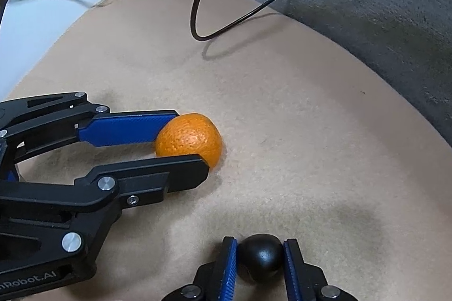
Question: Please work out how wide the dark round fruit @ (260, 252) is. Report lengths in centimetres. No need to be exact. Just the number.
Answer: 2

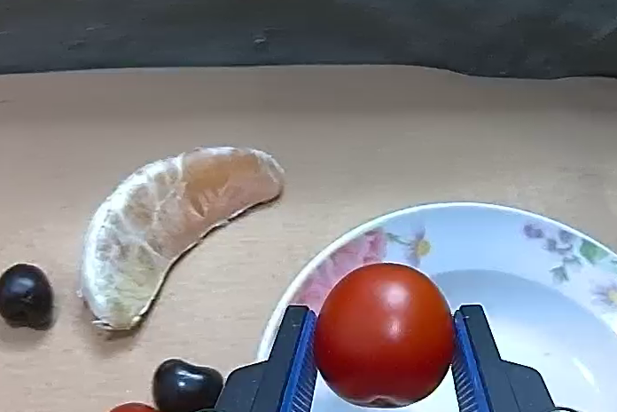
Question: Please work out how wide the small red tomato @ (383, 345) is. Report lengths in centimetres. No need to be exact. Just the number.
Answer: 3

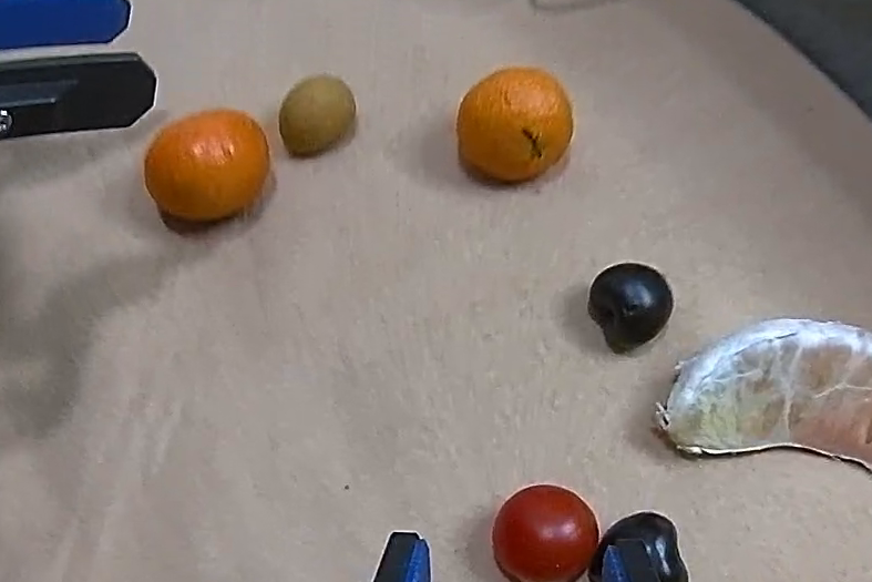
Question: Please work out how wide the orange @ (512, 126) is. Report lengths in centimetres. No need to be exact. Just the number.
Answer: 4

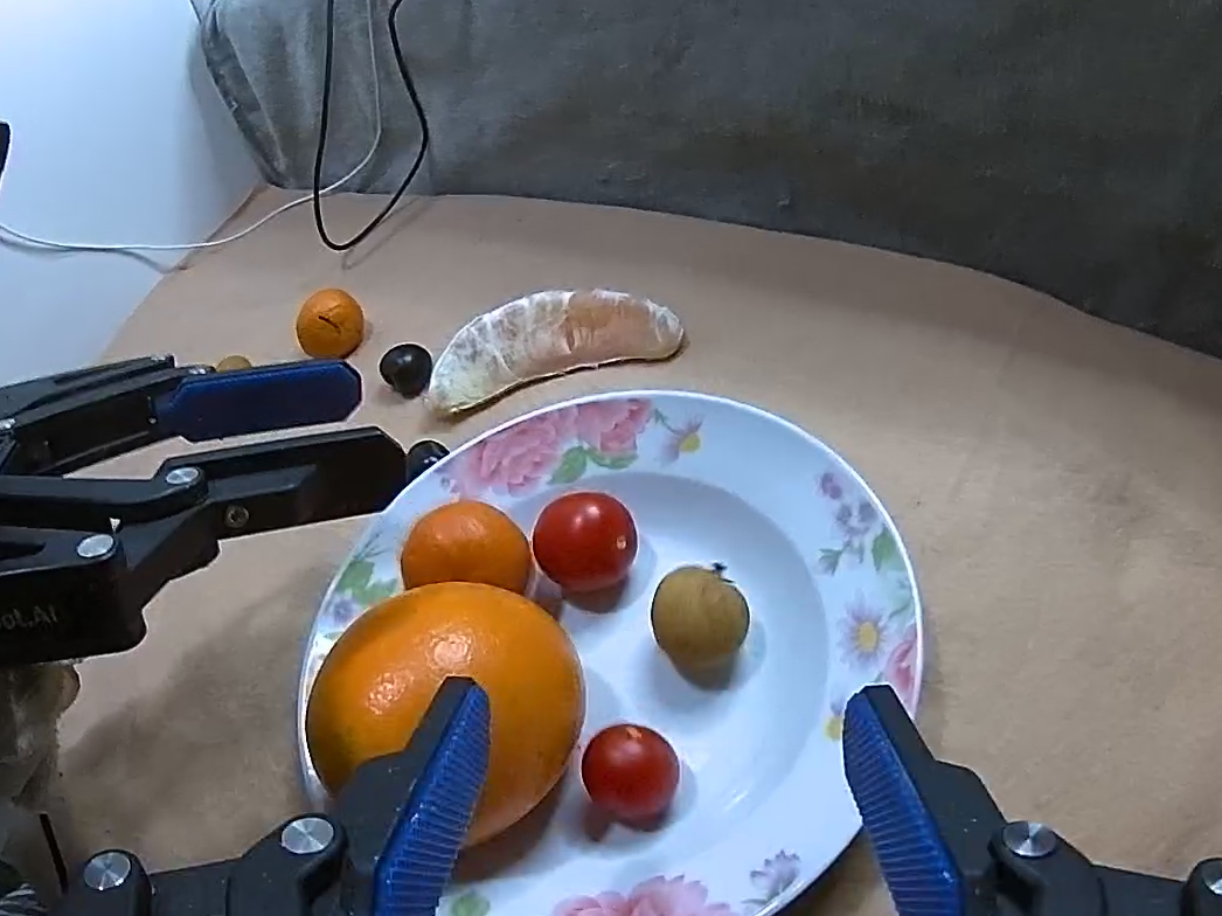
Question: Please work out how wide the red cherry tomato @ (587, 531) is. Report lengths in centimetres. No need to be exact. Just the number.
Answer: 3

